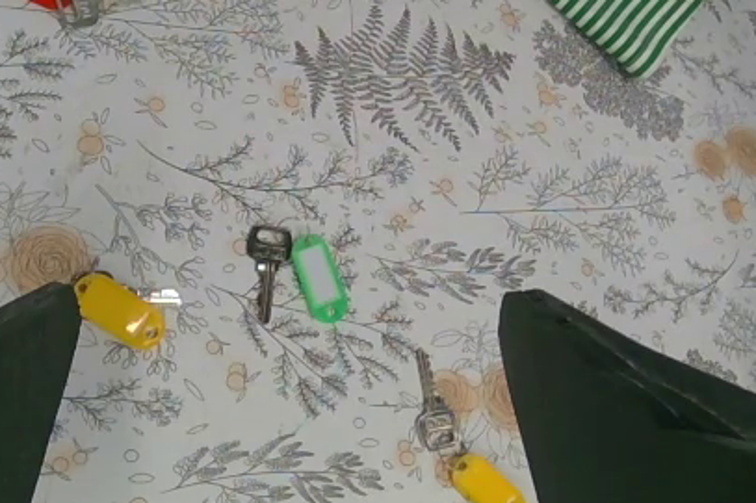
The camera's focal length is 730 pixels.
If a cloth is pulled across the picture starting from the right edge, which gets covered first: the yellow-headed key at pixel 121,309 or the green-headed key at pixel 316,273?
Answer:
the green-headed key
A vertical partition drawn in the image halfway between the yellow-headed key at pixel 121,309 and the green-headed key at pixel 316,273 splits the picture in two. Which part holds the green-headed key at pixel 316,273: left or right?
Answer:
right
